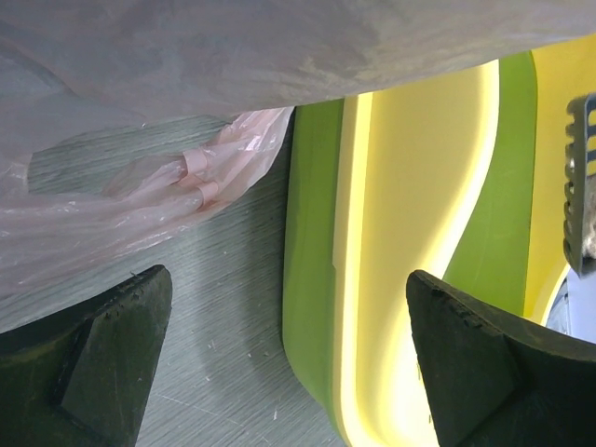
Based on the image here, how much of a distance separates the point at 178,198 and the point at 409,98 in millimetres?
156

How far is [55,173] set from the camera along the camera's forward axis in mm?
207

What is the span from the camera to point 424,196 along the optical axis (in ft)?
0.69

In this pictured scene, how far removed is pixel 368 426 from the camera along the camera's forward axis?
23.2 cm

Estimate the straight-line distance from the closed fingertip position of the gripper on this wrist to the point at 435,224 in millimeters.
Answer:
96

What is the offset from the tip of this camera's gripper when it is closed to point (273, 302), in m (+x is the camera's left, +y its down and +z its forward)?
(0.015, 0.040, 0.153)

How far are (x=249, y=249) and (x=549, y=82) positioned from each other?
326 millimetres

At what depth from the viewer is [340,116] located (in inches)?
9.37

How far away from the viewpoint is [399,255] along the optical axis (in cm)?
21.6

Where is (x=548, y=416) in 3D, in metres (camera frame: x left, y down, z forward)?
(-0.042, 0.032, 0.067)

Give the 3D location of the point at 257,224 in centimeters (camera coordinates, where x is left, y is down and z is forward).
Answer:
(2.9, 0.1, 29.1)

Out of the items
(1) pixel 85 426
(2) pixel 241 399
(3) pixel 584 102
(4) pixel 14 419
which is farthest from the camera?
(2) pixel 241 399

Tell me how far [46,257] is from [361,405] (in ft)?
0.65

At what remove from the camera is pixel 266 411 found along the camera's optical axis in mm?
302

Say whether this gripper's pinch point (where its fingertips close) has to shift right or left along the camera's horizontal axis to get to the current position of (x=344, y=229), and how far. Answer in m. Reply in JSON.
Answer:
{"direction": "right", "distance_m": 0.030}

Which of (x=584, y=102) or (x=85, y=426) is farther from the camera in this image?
(x=584, y=102)

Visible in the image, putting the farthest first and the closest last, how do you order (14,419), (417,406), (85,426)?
(417,406), (85,426), (14,419)

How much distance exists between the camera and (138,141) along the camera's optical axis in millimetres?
233

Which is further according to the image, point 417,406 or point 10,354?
point 417,406

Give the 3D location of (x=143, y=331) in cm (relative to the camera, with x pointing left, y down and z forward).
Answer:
(4.6, 3.3, 12.0)

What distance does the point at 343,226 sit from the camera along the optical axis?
8.90 inches

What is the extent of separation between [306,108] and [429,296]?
194 millimetres

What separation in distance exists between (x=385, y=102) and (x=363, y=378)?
155mm

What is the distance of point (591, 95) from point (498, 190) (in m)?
0.22

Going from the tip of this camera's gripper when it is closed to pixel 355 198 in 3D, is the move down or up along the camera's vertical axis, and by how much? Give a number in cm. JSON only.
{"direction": "up", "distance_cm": 3.3}

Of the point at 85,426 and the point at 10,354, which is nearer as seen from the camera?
the point at 10,354

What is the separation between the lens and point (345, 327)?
8.84 inches
